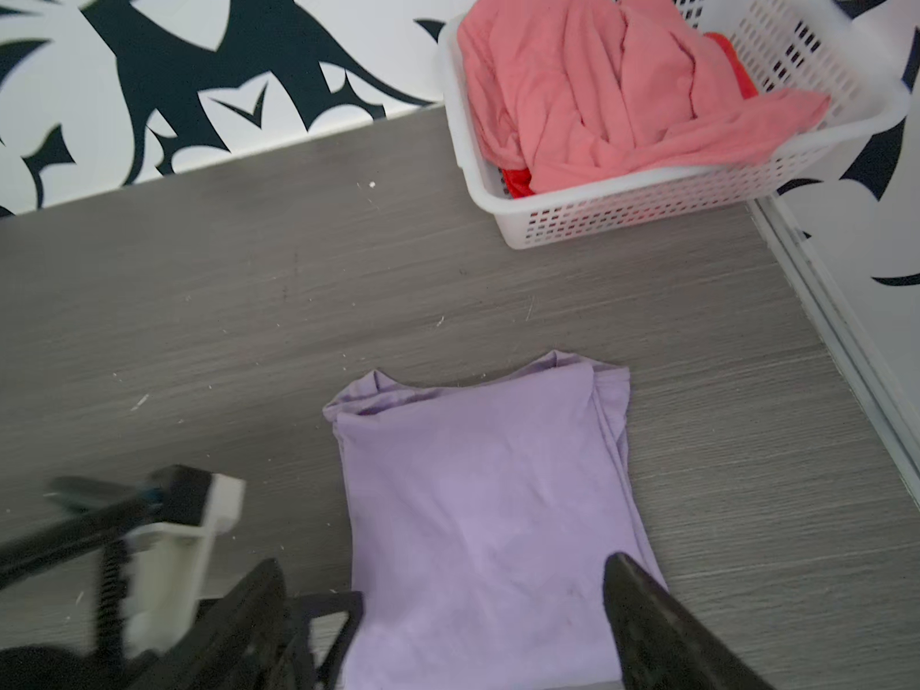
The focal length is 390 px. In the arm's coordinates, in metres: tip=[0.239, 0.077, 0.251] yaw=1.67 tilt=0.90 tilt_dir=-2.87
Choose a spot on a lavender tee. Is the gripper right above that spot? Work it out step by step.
Lavender tee: pixel (483, 480)
Going straight down, the gripper lands at: (505, 543)
Offset right in the picture ≈ -0.015 m
Offset up in the picture ≈ 0.047 m
Picture right, in the arm's axes = (cos(yaw), sin(yaw)) = (cos(1.67), sin(1.67)) = (-0.099, 0.995)
Picture up, in the arm's axes = (-sin(yaw), cos(yaw)) = (-0.995, -0.099)
Move = offset right × picture right + offset up × picture up = -0.015 × (-0.099, 0.995) + 0.047 × (-0.995, -0.099) = (-0.045, -0.020) m
New position = tip + move = (0.239, 0.077) + (-0.045, -0.020) = (0.194, 0.057) m
Distance to move = √((-0.045)² + (-0.020)²) = 0.049 m
Lined up (within 0.02 m)? 0.049 ≥ 0.02, so no
